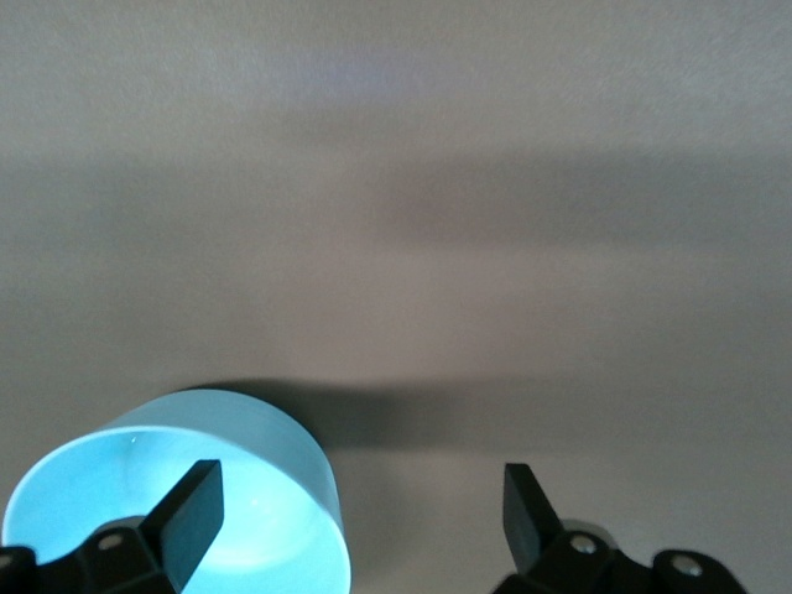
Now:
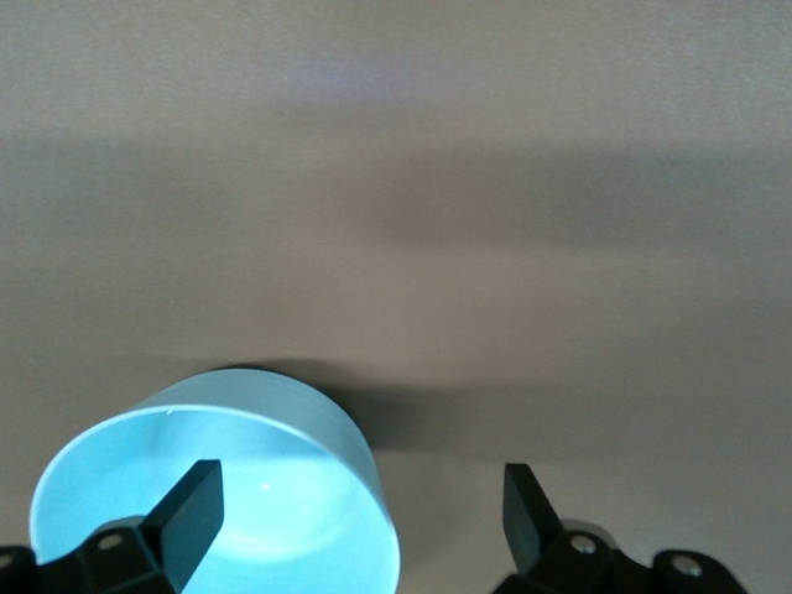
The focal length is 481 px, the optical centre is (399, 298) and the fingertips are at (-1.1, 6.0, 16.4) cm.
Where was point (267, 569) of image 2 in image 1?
[237, 581]
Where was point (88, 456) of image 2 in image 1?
[58, 474]
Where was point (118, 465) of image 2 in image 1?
[88, 483]
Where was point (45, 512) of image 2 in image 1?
[18, 527]
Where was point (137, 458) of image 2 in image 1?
[107, 476]
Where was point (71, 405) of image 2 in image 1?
[44, 425]
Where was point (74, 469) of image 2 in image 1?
[46, 486]
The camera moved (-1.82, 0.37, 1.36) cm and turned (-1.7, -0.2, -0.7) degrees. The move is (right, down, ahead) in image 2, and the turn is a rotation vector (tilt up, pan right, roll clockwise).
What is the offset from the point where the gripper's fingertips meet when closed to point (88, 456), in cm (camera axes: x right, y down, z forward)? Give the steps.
Match in image 1: (58, 474)
Lens distortion: small
Without the rotation = (58, 474) rotated by (1.7, 0.2, 0.7) degrees = (62, 453)
Parallax in x = 62 − 88 = -26 px
Pixels from centre = 62 − 399 = -337 px
Depth = (focal length × move right − pixels from centre × move ahead) ÷ parallax = (481 × (-1.82) − (-337) × 1.36) ÷ (-26) = (-875.42 − (-458.32)) ÷ (-26) = -417.1 ÷ (-26) = 16.0 cm
Right of the camera ≈ -10.5 cm
Down from the camera ≈ 5.3 cm
From the fingertips = (right, down, depth) − fingertips = (-10.5, 5.3, 16.0) − (-1.1, 6.0, 16.4) = (-9.4, -0.7, -0.4) cm
If I closed now, would that point be between the fingertips? no
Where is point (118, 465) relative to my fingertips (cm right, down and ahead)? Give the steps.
Match in image 1: (88, 483)
Lens distortion: small, but the point shifts too little to triangulate reliably
Depth by eye ≈ 17.7 cm
Right of the camera ≈ -10.5 cm
Down from the camera ≈ 6.2 cm
From the fingertips = (right, down, depth) − fingertips = (-10.5, 6.2, 17.7) − (-1.1, 6.0, 16.4) = (-9.4, 0.2, 1.3) cm
If I closed now, would that point be between the fingertips? no
